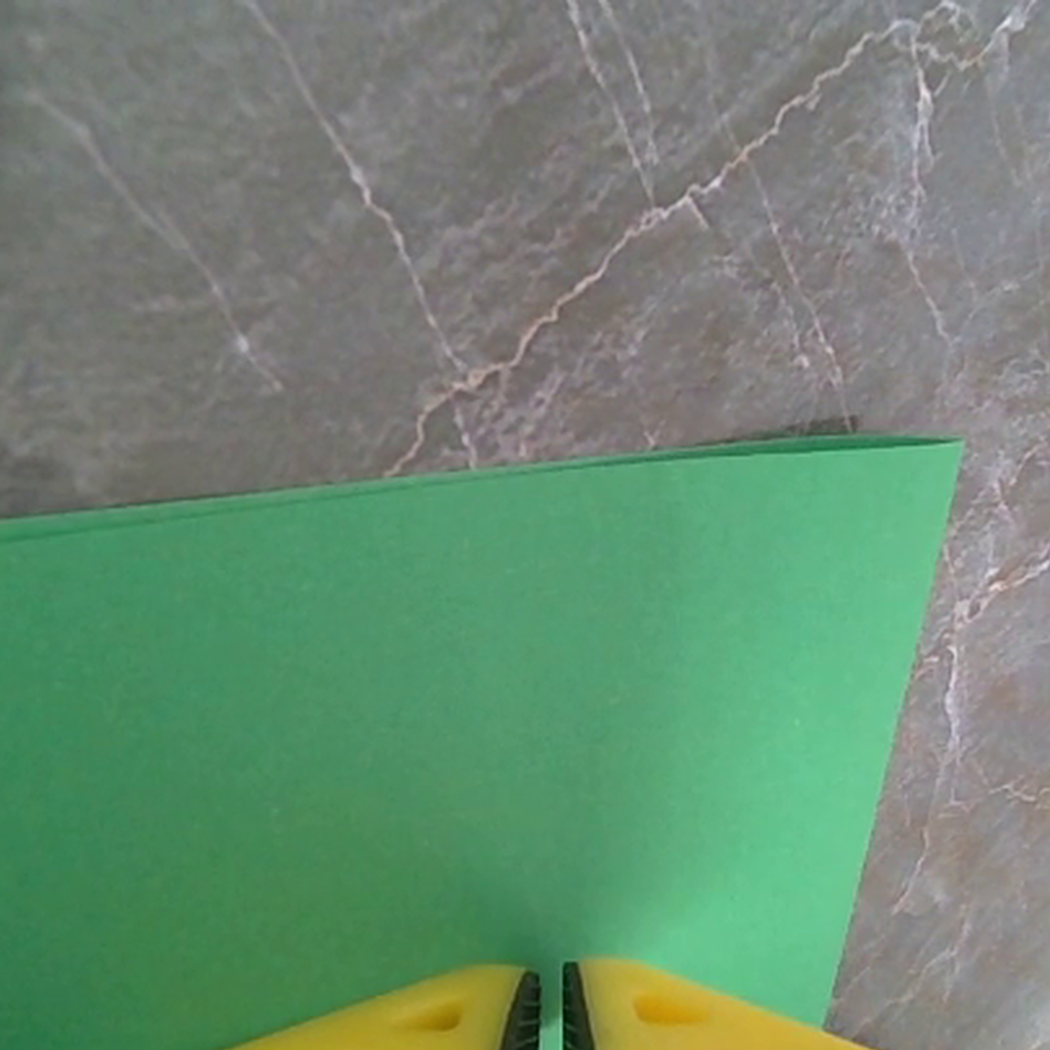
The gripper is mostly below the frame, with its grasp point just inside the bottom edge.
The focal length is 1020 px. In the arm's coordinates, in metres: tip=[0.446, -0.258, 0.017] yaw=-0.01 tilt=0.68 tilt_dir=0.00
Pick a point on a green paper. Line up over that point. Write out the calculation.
Green paper: at (102, 797)
Where the gripper would land: (535, 995)
Gap right in the picture: about -0.032 m
Gap up in the picture: about 0.038 m
Picture right, in the arm's axes = (cos(yaw), sin(yaw)) = (cos(-0.01), sin(-0.01)) = (1.000, -0.010)
Picture up, in the arm's axes = (-sin(yaw), cos(yaw)) = (0.010, 1.000)
Move = gap right * picture right + gap up * picture up = -0.032 * (1.000, -0.010) + 0.038 * (0.010, 1.000) = (-0.032, 0.038) m
Target = tip + move = (0.446, -0.258) + (-0.032, 0.038) = (0.414, -0.220) m
Length of the move = sqrt((-0.032)^2 + 0.038^2) = 0.050 m
Lined up before the move (within 0.02 m)? 0.050 >= 0.02, so no
